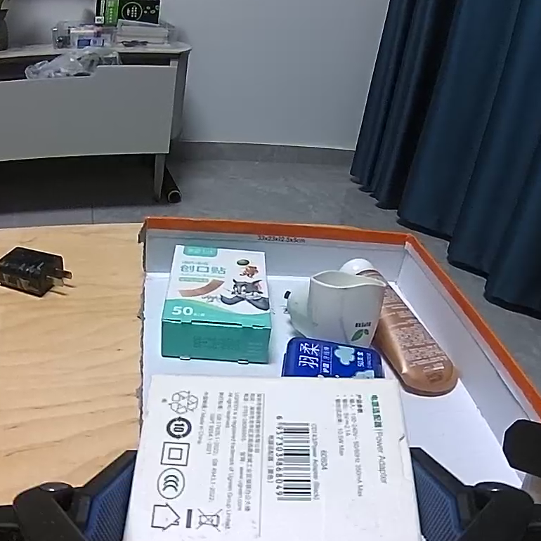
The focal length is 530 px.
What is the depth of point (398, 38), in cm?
149.5
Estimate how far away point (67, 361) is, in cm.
32.8
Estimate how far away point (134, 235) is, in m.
0.479
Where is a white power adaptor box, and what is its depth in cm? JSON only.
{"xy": [273, 465], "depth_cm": 13.7}
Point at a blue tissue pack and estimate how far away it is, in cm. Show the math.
Location: (329, 360)
Edge pixels: (284, 356), (380, 358)
Span in pixels = sqrt((380 - 284)**2 + (358 - 356)**2) = 96 px
Physical span ~ 6.0 cm
Distance = focal length * physical span / span in pixels = 530 * 6.0 / 96 = 33.1 cm
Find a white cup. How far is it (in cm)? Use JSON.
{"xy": [343, 300], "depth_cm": 33.0}
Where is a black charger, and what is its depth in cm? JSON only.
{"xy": [31, 272], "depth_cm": 37.2}
